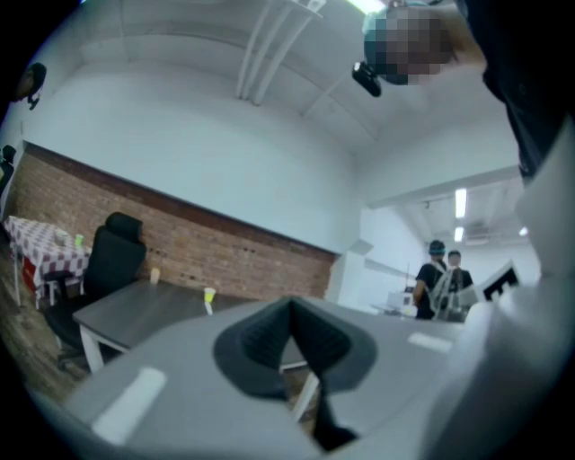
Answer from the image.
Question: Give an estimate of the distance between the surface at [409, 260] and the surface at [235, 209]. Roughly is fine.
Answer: Roughly 161 in in a straight line.

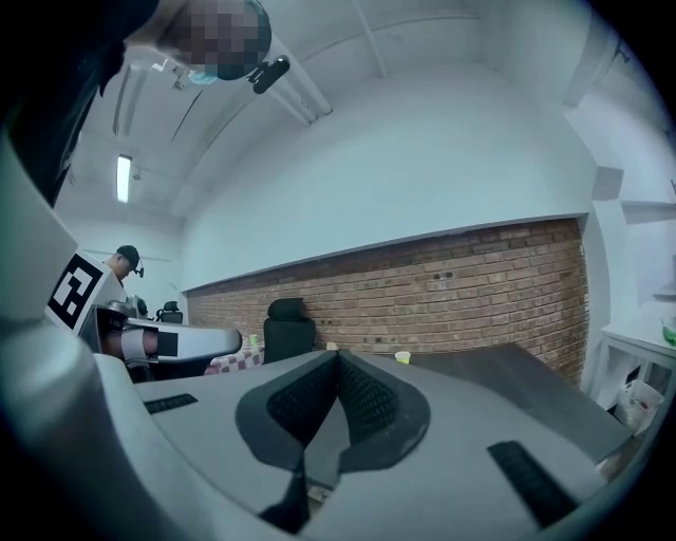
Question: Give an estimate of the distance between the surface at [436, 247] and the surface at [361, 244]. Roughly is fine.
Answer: Roughly 17 in in a straight line.

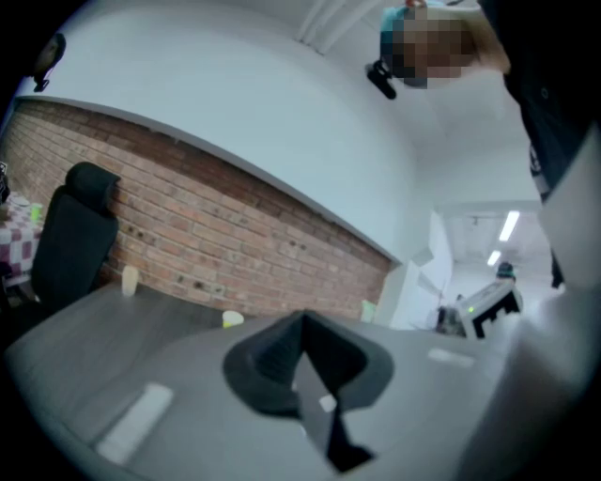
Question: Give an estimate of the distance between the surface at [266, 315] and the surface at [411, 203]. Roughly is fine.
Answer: Roughly 65 in in a straight line.

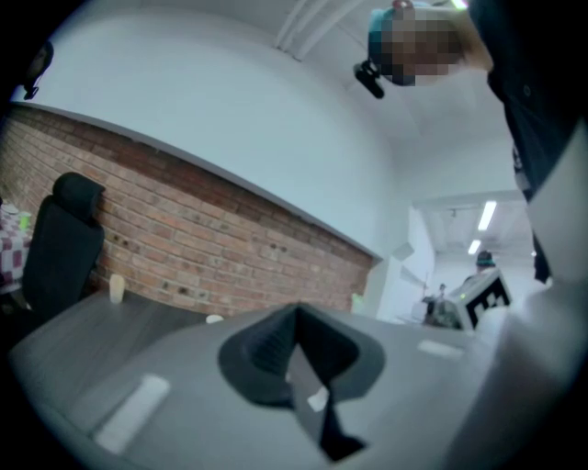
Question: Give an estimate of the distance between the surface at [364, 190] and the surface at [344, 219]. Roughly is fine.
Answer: Roughly 15 in in a straight line.

